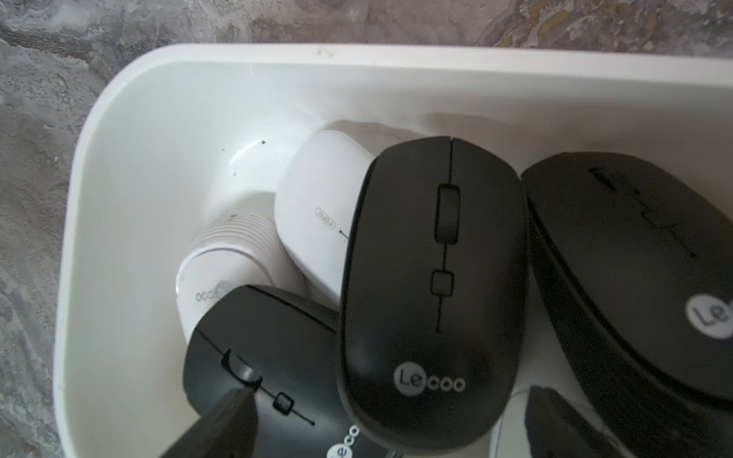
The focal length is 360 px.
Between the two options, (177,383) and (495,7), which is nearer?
(495,7)

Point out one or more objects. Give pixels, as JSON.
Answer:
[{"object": "white storage box", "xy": [400, 53]}]

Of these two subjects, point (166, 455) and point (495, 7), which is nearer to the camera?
point (166, 455)

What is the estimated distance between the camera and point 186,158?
0.578 feet

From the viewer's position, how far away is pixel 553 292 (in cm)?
9.9

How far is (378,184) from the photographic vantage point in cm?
11.1

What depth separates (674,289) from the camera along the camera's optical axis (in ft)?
0.262

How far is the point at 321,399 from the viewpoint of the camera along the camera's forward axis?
0.135m

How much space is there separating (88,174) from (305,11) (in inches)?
4.68

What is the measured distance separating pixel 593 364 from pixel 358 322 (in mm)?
62

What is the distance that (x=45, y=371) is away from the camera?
0.261 meters

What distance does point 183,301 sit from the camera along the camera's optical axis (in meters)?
0.173

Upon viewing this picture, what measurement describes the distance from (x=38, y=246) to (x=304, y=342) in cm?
23.5

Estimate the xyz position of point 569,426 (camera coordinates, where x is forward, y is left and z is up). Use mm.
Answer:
(81, -47, -42)

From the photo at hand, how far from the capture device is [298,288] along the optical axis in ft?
0.552

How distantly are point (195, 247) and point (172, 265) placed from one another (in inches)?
1.13

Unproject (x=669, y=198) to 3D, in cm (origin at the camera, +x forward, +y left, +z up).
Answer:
(9.6, -8.9, 0.8)

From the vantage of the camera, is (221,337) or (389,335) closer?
(389,335)
